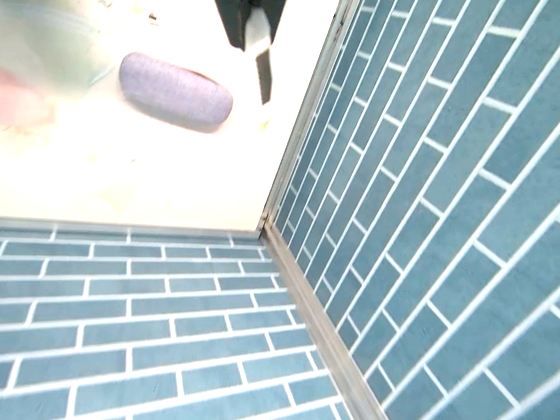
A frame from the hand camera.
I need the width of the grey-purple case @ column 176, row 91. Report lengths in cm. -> 9.1 cm
